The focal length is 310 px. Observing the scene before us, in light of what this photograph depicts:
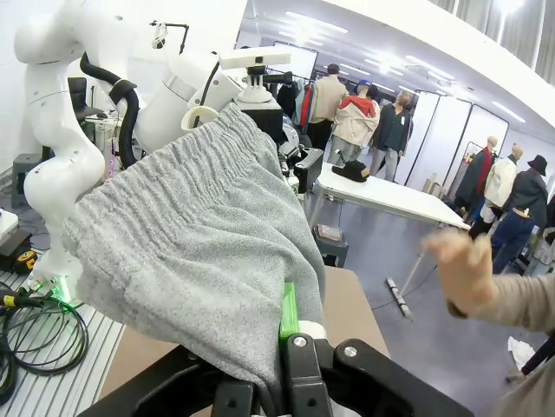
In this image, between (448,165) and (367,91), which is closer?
(367,91)

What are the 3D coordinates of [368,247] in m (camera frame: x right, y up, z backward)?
(0.956, -0.290, -3.257)

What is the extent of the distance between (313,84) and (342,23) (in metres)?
1.251

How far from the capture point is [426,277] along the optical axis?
115.41 inches

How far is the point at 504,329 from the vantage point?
7.689 feet

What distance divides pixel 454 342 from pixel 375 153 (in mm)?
3007

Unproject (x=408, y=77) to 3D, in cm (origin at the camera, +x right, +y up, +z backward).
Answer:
(272.6, 297.4, -577.8)

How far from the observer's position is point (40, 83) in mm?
466

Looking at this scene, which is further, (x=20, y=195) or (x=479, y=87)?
(x=479, y=87)

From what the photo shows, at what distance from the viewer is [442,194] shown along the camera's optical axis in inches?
174.47

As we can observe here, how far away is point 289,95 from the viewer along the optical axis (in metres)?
3.729

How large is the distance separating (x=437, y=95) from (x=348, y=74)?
1.972 meters

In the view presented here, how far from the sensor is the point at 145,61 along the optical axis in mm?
2364

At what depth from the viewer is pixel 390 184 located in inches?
90.14

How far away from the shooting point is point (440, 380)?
1.701m

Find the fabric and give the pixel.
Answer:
(192,253)

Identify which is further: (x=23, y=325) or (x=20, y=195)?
(x=20, y=195)

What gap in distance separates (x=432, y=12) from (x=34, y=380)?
15.493ft
